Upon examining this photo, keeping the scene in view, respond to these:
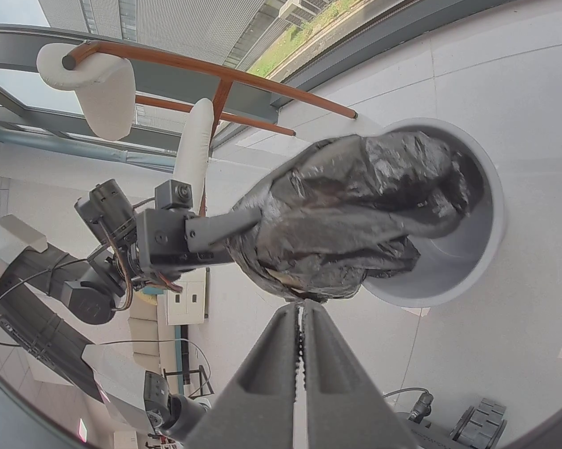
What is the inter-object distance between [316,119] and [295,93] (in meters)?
0.286

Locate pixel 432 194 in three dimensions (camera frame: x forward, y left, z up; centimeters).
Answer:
(19.6, -14.8, 2.6)

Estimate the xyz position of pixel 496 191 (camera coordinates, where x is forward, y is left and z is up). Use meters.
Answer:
(0.156, -0.195, 0.022)

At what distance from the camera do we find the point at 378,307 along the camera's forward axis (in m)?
0.544

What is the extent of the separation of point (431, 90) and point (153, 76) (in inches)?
38.97

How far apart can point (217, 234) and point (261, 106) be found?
39.17 inches

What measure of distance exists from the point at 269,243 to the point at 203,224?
0.059 m

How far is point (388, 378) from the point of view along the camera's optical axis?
49.5 cm

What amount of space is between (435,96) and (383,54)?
23.2 cm

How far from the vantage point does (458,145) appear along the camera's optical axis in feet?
0.622

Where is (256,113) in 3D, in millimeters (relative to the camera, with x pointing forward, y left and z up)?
(1002, 125, 516)

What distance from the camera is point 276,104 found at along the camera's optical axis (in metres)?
1.007

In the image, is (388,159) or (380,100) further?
(380,100)

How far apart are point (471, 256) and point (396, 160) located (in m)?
0.325

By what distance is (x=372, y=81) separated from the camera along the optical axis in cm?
54.4

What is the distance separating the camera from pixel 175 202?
21.6 centimetres

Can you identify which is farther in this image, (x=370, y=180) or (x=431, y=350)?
(x=431, y=350)

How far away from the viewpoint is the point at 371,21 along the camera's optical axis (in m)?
0.454

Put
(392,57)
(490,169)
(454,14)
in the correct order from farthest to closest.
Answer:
(392,57)
(454,14)
(490,169)

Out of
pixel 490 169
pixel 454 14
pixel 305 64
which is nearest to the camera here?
pixel 490 169

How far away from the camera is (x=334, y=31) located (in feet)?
1.801

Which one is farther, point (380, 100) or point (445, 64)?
point (380, 100)

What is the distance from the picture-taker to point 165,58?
0.369 meters
